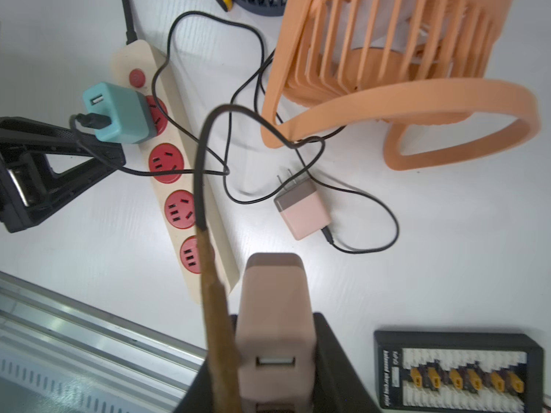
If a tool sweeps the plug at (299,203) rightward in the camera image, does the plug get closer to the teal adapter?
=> No.
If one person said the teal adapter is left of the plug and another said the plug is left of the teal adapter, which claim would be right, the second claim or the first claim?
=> The first claim.
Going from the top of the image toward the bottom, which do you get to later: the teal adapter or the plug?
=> The plug.
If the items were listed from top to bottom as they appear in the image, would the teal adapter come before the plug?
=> Yes.
